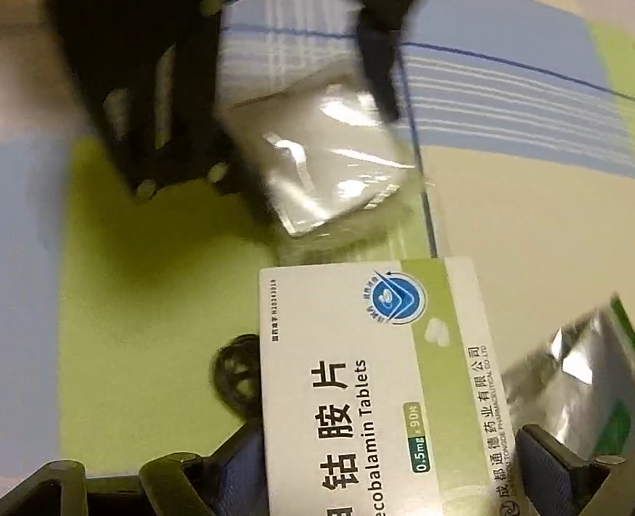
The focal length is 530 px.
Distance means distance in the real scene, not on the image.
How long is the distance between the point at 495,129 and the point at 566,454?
0.218 meters

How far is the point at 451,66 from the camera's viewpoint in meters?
0.290

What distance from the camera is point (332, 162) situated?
21.0 cm

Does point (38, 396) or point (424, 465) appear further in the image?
point (38, 396)

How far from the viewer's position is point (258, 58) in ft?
0.837

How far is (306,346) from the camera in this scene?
0.453 ft

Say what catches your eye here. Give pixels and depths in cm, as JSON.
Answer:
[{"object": "plastic packet", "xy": [316, 155], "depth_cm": 20.9}]

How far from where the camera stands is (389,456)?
0.120 metres

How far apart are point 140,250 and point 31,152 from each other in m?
0.068

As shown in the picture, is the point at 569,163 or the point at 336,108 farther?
the point at 569,163

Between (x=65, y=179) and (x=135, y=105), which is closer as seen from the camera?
(x=135, y=105)

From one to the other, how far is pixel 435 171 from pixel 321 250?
0.077 metres

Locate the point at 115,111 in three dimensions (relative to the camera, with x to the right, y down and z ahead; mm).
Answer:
(-60, -43, 149)

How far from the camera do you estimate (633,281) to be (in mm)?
275

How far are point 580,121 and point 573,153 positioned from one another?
0.030 meters

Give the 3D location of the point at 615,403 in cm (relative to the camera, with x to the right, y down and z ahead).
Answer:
(11.7, 5.7, 18.7)

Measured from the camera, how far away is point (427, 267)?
155mm

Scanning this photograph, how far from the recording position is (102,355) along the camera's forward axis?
0.189 m
